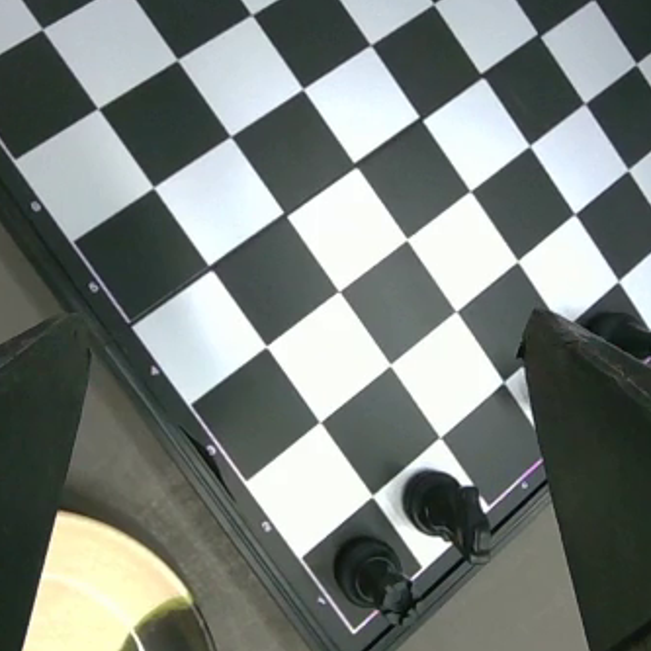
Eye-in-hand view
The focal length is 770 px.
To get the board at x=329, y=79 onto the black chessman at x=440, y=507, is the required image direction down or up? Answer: down
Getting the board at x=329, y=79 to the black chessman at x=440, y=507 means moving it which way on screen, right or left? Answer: right
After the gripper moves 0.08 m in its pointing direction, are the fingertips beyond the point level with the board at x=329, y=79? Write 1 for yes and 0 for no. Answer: 0
